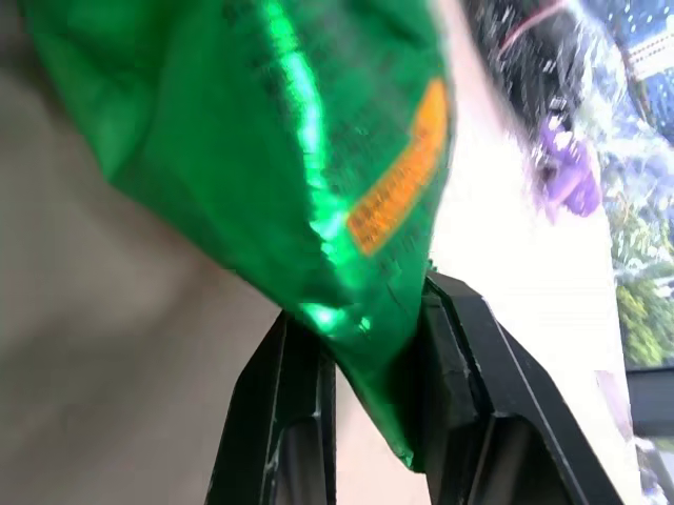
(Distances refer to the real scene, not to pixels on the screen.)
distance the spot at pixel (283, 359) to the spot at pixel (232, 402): 1.0 cm.
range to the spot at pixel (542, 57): 31.0 cm.
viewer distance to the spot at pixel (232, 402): 6.1 cm.
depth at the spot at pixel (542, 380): 6.3 cm.
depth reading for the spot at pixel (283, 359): 6.5 cm.
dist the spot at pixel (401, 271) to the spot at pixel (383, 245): 0.5 cm.
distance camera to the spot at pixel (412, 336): 6.8 cm.
